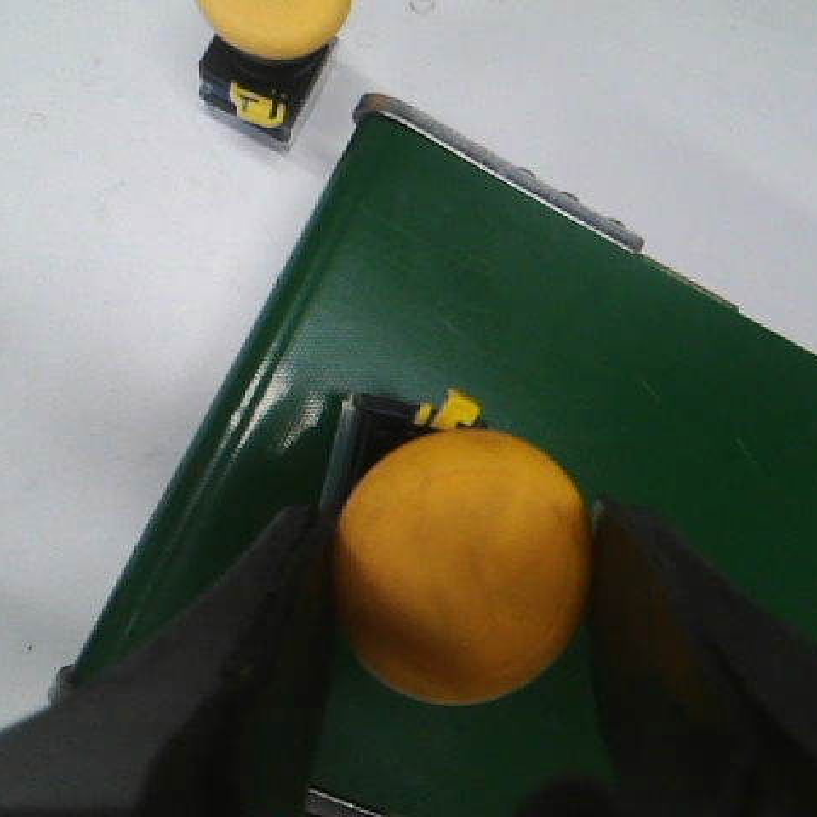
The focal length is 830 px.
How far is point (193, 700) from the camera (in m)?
0.070
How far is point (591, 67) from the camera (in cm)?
29.7
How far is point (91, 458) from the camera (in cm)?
25.3
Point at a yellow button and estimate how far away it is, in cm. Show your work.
Location: (271, 29)
Opposite edges: (215, 29), (337, 29)
Span in the image = 337 - 215 = 122 px
Real span ≈ 2.9 cm
Distance = focal length * real span / span in the image = 830 * 2.9 / 122 = 19.7 cm
